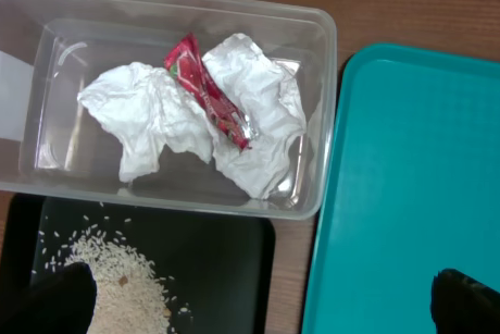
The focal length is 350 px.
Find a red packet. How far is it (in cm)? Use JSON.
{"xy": [185, 67], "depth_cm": 36.3}
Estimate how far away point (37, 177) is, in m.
0.381
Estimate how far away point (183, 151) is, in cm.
38.9
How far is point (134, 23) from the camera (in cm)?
35.8
